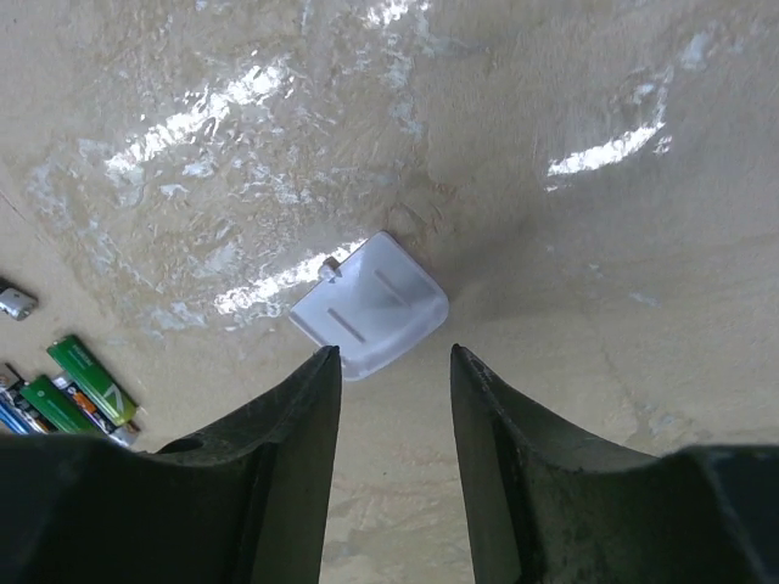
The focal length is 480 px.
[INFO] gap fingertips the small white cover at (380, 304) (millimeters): 23
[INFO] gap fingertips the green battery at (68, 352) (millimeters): 136
